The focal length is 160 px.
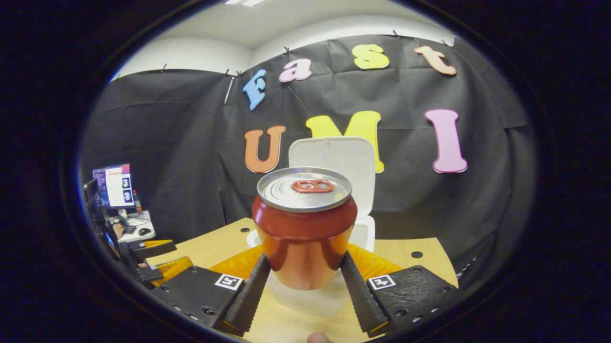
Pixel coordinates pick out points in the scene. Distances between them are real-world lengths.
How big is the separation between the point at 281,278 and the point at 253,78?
4.199 feet

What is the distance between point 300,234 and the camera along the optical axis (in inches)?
2.83

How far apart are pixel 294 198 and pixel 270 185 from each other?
2.0cm

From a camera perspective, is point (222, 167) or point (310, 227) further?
point (222, 167)

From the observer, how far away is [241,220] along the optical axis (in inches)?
34.80

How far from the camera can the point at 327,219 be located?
0.076 meters

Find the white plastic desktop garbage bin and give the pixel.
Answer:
(365, 233)

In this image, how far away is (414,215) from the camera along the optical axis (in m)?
0.512

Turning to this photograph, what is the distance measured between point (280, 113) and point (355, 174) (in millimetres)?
685

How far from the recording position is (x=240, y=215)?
100.7 cm

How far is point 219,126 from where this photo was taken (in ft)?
3.298

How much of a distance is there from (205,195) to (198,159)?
30.5 cm

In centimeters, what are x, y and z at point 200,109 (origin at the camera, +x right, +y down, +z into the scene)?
(-80.7, -58.6, 82.1)

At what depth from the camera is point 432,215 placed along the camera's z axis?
1.542 feet

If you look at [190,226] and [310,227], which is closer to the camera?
[310,227]

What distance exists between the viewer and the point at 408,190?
51.2cm

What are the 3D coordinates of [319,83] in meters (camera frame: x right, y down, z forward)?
(0.060, -0.565, 0.655)

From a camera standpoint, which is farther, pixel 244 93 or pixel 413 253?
pixel 244 93
